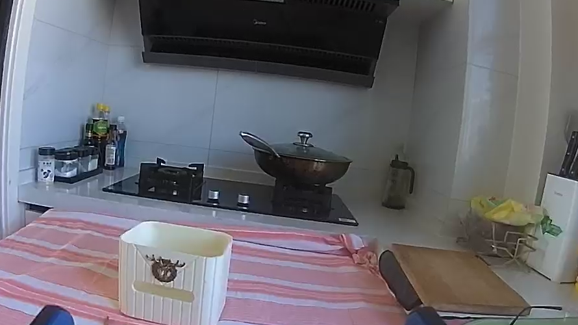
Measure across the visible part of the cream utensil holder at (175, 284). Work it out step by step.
Physical span ≈ 16.7 cm
Edge pixels: (119, 267), (226, 284)
Span in pixels = √((226 - 119)² + (284 - 267)²) = 108 px
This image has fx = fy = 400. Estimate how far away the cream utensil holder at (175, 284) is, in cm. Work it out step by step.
Depth = focal length · physical span / span in pixels = 400 · 16.7 / 108 = 61.9 cm
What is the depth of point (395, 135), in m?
1.508
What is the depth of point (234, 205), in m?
1.140
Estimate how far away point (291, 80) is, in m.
1.528
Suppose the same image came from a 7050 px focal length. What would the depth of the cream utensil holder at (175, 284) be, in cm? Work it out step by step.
Depth = focal length · physical span / span in pixels = 7050 · 16.7 / 108 = 1090.1 cm
